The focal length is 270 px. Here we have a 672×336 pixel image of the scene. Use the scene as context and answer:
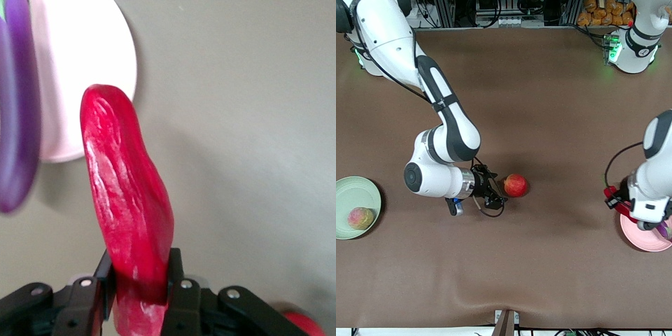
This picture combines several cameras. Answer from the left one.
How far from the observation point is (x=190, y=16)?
285 mm

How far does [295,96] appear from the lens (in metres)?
0.309

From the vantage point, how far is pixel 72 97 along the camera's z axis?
295 mm

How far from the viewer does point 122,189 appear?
0.384ft

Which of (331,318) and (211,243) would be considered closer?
(211,243)

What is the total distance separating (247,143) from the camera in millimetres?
320

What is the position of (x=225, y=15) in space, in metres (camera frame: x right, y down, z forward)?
(0.060, -0.160, 0.286)

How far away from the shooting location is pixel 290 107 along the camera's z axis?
311 millimetres

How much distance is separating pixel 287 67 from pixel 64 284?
388 millimetres

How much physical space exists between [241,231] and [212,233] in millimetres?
38

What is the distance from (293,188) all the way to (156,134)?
0.179 m

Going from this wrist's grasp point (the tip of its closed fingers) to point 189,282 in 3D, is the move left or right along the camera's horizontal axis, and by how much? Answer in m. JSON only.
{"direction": "right", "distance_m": 0.025}

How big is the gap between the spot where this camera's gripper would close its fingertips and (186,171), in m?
0.178

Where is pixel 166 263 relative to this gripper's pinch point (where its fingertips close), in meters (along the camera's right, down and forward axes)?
(0.015, -0.018, -0.033)

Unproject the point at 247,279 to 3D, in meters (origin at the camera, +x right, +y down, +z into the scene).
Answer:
(0.107, 0.151, 0.367)

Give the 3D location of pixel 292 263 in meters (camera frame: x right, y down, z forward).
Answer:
(0.165, 0.126, 0.362)

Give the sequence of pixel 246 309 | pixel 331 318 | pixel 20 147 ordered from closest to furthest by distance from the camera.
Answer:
1. pixel 246 309
2. pixel 20 147
3. pixel 331 318

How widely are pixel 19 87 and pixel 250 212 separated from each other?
0.955 ft

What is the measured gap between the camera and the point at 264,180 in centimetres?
33.2

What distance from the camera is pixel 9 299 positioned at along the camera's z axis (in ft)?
0.333

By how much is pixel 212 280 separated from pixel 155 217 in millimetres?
283

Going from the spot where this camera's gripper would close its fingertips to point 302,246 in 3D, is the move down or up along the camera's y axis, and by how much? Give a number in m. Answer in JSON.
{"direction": "down", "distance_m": 0.039}

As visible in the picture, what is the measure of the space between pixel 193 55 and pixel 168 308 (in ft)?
0.869

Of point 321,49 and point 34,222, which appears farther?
point 34,222

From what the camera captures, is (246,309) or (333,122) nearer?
(246,309)

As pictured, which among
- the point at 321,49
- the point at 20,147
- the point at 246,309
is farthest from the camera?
the point at 321,49

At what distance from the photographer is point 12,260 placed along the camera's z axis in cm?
35.1
